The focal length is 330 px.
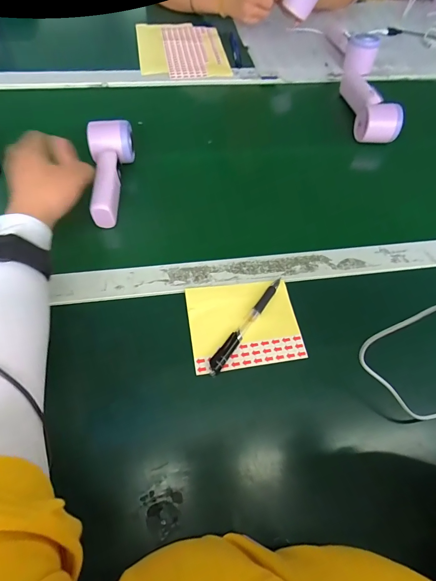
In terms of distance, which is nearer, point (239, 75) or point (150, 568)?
point (150, 568)

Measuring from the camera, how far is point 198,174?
854 mm

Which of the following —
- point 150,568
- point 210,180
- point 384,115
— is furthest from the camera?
point 210,180

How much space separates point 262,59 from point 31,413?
756 millimetres

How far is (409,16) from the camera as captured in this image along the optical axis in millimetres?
815

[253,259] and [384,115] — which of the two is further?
[384,115]

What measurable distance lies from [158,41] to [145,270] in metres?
0.560

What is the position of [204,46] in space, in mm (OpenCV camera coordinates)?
(-29, -501, 687)

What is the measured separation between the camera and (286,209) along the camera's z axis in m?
0.746

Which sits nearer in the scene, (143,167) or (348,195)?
(348,195)

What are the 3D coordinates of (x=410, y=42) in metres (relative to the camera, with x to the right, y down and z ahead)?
(0.437, -0.563, 0.758)

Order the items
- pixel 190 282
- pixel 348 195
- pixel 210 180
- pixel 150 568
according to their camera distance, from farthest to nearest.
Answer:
pixel 210 180 > pixel 348 195 > pixel 190 282 > pixel 150 568

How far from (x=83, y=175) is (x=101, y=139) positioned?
0.372 feet

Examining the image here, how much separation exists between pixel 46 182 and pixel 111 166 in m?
0.114

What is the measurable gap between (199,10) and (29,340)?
80.2 cm

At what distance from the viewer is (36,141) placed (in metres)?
0.374

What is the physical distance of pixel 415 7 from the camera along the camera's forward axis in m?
0.836

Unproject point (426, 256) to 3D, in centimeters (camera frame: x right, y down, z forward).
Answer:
(27.2, -4.4, 43.6)

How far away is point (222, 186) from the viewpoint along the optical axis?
830mm

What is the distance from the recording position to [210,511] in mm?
577

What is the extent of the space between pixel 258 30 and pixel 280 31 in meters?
0.054

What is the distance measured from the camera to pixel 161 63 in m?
0.641

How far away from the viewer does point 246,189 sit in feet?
2.627
